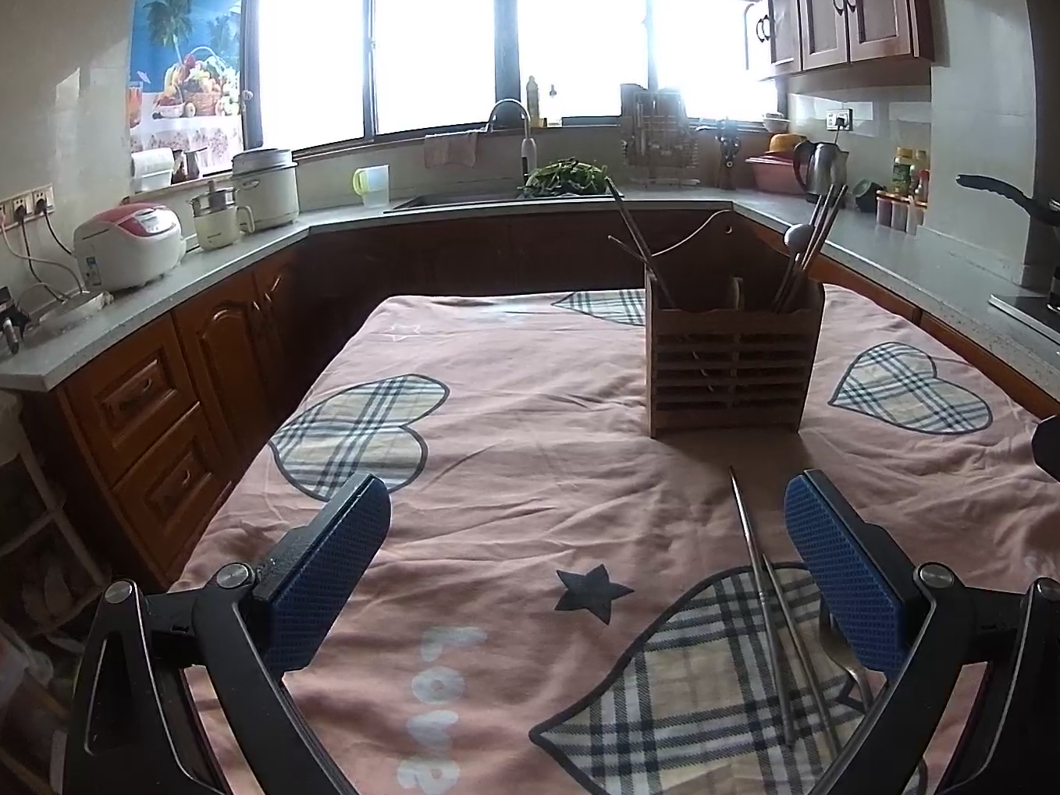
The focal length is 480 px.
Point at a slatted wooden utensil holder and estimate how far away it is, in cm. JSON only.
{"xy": [724, 361], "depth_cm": 38.8}
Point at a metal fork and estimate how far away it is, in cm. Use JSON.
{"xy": [833, 643], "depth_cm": 20.7}
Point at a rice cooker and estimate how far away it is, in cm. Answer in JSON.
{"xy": [265, 175], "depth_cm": 139.5}
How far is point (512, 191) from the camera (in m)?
1.87
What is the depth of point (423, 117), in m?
2.04
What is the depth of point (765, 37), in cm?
154.2
